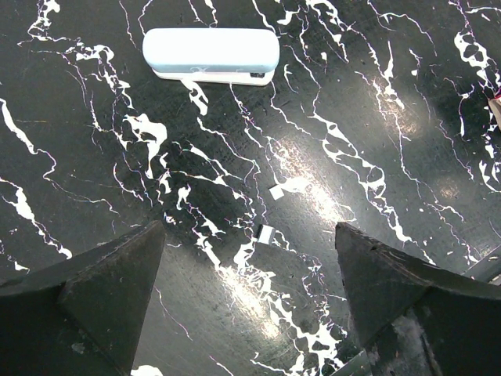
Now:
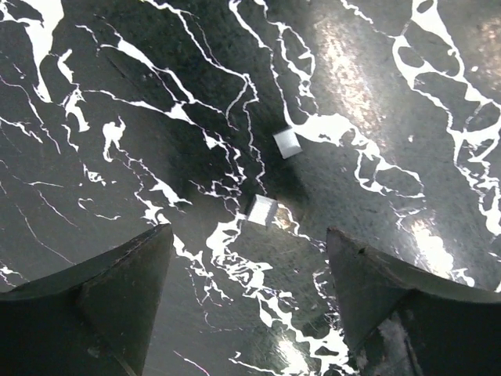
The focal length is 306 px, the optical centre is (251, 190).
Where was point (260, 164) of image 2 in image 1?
[263, 206]
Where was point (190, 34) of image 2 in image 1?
[226, 143]
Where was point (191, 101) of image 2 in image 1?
[226, 174]
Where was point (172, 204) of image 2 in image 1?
[214, 234]
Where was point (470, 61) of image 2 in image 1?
[359, 149]
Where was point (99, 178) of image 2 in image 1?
[172, 220]
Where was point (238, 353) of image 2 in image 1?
[257, 354]
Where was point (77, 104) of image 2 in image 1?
[166, 179]
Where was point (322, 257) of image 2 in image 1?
[306, 264]
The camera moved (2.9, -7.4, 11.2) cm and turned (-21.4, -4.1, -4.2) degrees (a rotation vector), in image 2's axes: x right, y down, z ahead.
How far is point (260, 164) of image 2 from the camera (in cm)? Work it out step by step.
Same point in image 1: (263, 206)
Lens distortion: small
Corrected for the turn = (263, 206) rotated by (21.4, 4.1, 4.2) degrees = (290, 90)
Parallax in y = 90 - 164 = -74 px
Pixels from centre = 90 - 190 = -100 px
Depth = (focal length * move down - pixels from centre * move ahead) / parallax = (306 * (-7.4) - (-100) * 11.2) / (-74) = (-2264.4 - (-1120)) / (-74) = -1144.4 / (-74) = 15.5 cm
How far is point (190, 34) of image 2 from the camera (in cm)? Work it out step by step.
Same point in image 1: (226, 143)
Lens distortion: small
Corrected for the turn = (226, 143) rotated by (21.4, 4.1, 4.2) degrees = (255, 12)
Parallax in x = 255 - 190 = 65 px
Pixels from centre = 255 - 251 = 4 px
Depth = (focal length * move right - pixels from centre * move ahead) / parallax = (306 * 2.9 - 4 * 11.2) / 65 = (887.4 - 44.8) / 65 = 842.6 / 65 = 13.0 cm
